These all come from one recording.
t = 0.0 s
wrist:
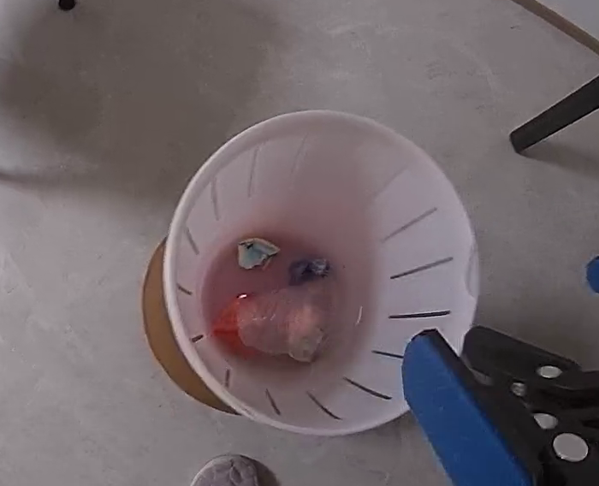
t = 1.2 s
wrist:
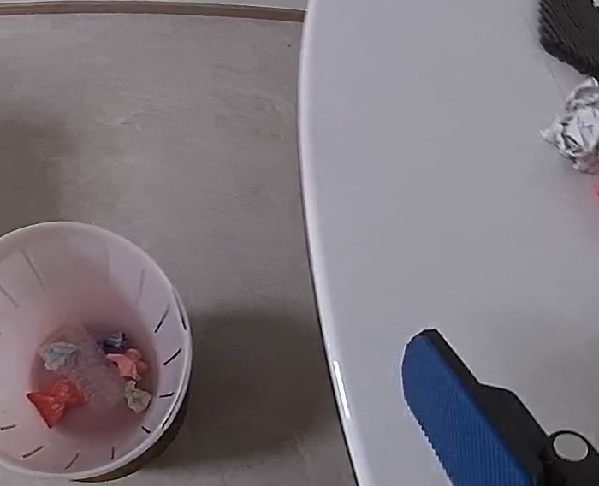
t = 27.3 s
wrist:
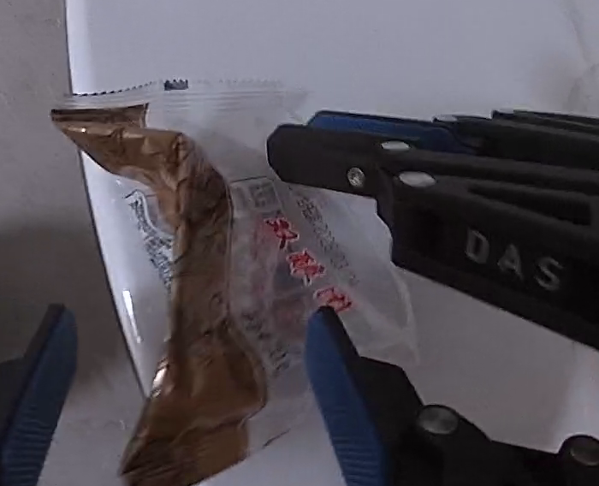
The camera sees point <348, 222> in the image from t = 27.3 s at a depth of 18 cm.
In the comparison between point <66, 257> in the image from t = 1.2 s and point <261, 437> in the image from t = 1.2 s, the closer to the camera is point <66, 257> in the image from t = 1.2 s.
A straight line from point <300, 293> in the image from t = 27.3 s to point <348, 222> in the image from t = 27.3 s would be 4 cm long.
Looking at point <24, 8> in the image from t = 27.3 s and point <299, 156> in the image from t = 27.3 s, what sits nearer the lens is point <299, 156> in the image from t = 27.3 s.
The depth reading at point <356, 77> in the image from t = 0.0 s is 108 cm.
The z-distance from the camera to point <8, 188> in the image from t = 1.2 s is 104 cm.
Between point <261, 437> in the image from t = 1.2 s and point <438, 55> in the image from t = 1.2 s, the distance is 80 cm.
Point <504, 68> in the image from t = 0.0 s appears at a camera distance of 119 cm.
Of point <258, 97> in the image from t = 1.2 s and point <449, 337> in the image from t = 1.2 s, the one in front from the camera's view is point <449, 337> in the image from t = 1.2 s.
